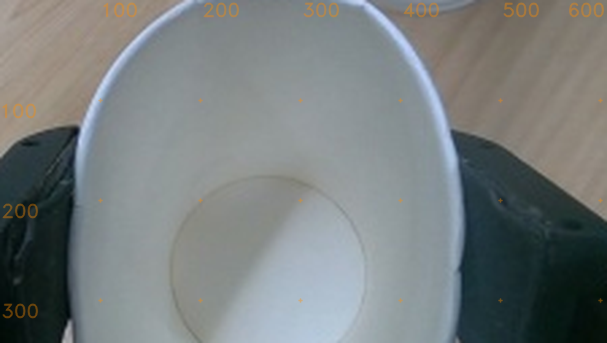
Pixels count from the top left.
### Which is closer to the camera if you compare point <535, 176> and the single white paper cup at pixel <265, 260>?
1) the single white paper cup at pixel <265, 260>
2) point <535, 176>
2

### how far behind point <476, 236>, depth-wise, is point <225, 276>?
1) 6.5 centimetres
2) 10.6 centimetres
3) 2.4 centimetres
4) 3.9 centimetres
4

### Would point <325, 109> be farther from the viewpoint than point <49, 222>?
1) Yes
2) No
1

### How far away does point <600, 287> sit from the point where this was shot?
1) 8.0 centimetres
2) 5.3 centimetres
1

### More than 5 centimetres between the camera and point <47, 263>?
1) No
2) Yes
2

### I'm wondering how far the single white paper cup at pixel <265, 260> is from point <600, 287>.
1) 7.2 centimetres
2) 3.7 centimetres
1

